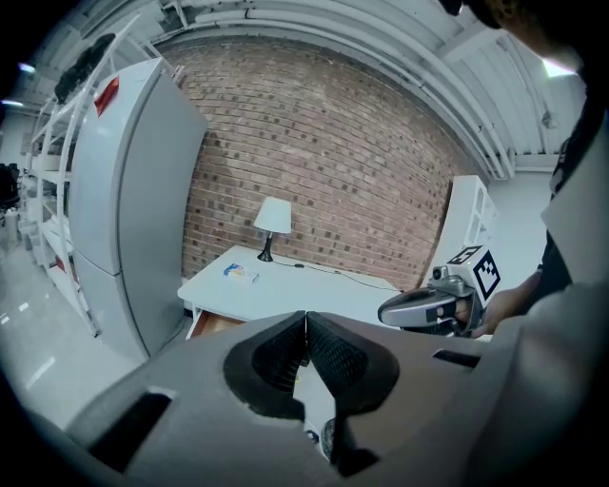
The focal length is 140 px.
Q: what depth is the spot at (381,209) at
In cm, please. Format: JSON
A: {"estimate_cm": 101}
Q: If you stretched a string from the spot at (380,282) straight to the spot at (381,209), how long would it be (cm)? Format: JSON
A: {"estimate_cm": 57}
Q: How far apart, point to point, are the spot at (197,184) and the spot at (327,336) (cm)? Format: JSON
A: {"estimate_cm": 112}
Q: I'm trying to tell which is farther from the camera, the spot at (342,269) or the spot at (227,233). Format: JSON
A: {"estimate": "spot at (342,269)"}
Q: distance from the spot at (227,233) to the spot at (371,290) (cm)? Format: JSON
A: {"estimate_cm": 102}
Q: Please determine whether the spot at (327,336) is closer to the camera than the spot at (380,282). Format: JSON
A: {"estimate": true}
